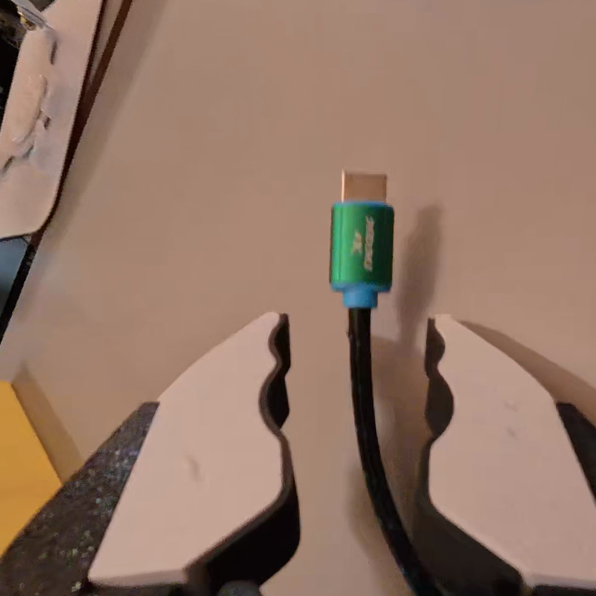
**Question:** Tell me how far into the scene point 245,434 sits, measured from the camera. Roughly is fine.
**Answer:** Its depth is about 8 cm.

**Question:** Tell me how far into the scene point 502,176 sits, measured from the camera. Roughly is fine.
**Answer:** Its depth is about 14 cm.

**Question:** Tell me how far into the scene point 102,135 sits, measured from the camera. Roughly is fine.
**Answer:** Its depth is about 36 cm.

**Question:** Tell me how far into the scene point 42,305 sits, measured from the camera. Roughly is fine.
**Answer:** Its depth is about 36 cm.

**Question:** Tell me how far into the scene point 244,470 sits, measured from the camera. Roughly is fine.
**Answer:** Its depth is about 8 cm.

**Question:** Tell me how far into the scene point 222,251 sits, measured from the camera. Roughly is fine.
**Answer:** Its depth is about 23 cm.

